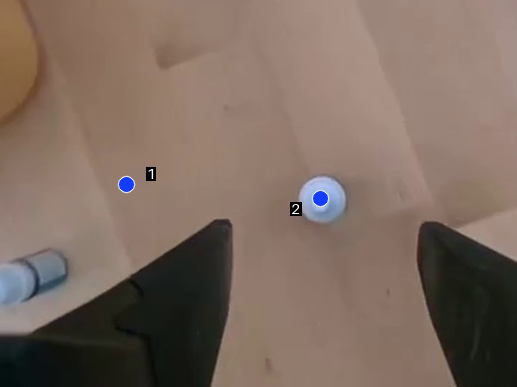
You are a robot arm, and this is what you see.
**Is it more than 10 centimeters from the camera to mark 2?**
yes

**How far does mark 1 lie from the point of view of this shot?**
22.1 centimeters

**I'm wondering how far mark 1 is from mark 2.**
9.9 centimeters

